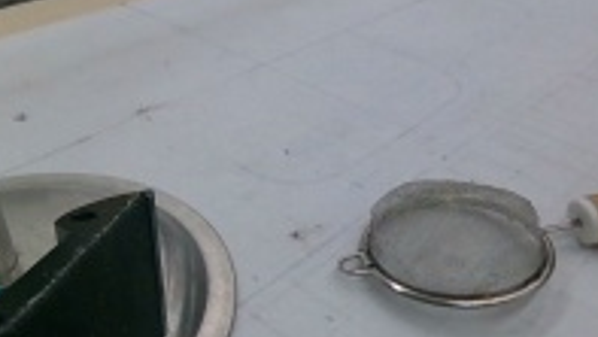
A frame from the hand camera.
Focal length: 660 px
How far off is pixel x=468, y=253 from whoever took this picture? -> 24.1 cm, roughly.
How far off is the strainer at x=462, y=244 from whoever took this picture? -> 24.6 cm, roughly.
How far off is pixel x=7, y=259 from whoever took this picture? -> 20.7 cm, roughly.
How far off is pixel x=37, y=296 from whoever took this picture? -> 7.1 cm, roughly.
